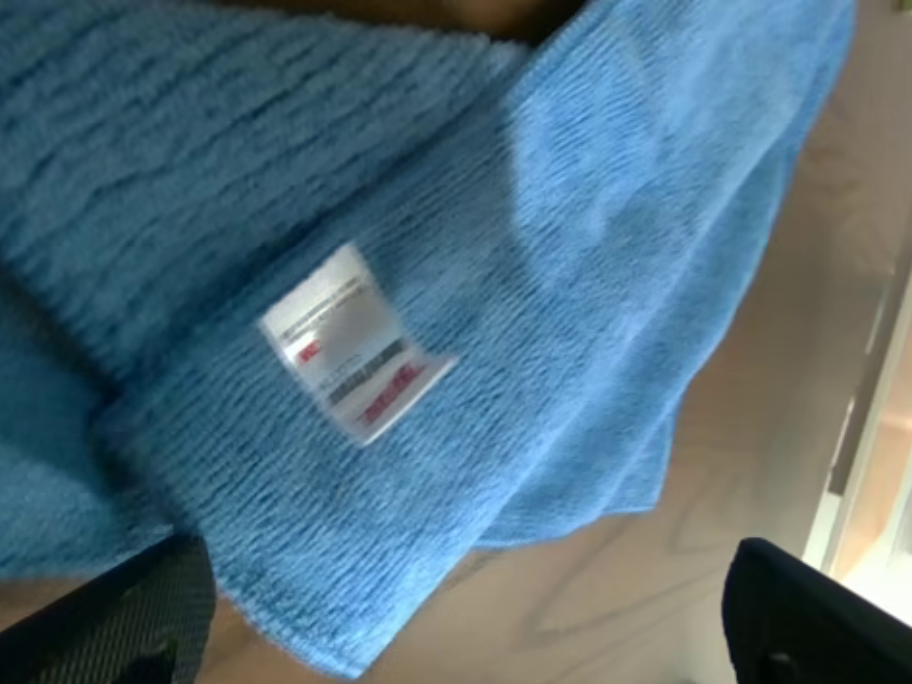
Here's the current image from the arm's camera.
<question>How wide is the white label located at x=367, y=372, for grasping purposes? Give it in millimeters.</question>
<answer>around 21 millimeters</answer>
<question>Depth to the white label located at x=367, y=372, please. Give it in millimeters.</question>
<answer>around 112 millimeters</answer>
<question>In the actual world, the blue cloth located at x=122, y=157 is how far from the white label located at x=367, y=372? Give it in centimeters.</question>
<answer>around 5.1 centimeters</answer>
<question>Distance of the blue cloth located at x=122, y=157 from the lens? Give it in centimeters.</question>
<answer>around 8.0 centimeters</answer>
